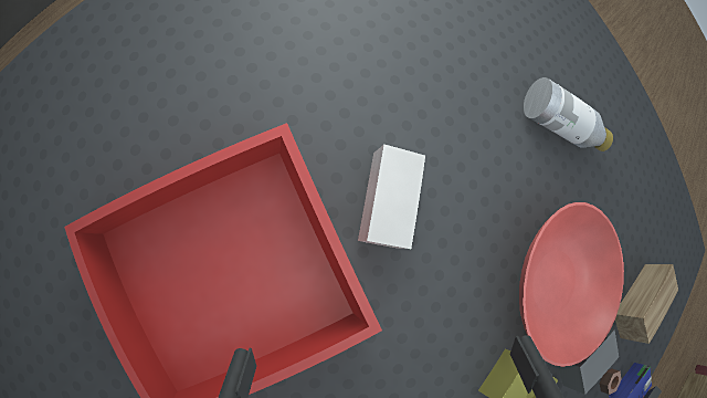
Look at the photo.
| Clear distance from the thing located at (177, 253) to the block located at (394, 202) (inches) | 0.9 inches |
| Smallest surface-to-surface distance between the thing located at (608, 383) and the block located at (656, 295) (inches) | 1.8 inches |
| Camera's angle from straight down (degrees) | 15° |
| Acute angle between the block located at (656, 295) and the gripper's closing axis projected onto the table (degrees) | 31° |
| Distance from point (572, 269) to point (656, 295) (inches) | 6.2 inches |
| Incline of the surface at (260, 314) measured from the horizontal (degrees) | 0° |
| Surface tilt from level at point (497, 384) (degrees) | 90° |
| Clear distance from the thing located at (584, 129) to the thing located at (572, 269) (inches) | 3.1 inches |
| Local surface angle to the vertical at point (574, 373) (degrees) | 1° |
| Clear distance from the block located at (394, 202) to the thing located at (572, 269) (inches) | 4.5 inches |
